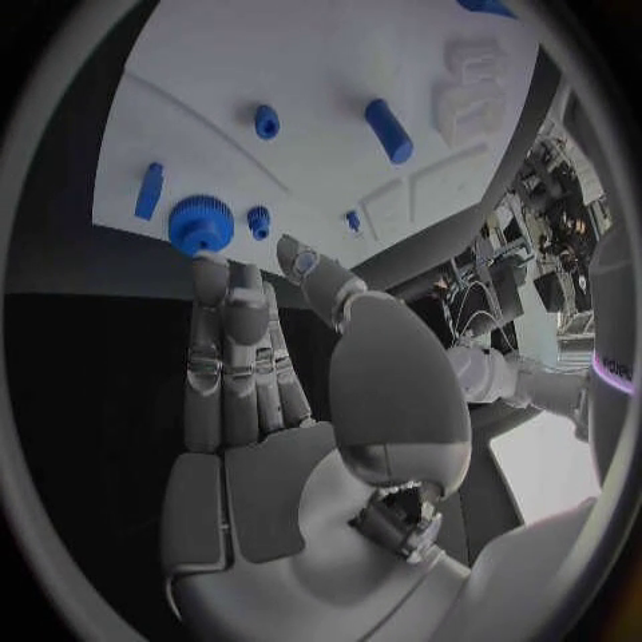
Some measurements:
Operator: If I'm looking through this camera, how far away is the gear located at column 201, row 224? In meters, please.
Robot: ~0.120 meters
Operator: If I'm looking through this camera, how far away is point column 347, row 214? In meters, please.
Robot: ~0.202 meters
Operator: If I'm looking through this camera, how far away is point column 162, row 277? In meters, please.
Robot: ~0.179 meters
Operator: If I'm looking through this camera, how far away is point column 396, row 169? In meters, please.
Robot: ~0.146 meters
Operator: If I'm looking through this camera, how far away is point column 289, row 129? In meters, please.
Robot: ~0.087 meters
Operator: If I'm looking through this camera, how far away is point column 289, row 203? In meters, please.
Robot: ~0.161 meters
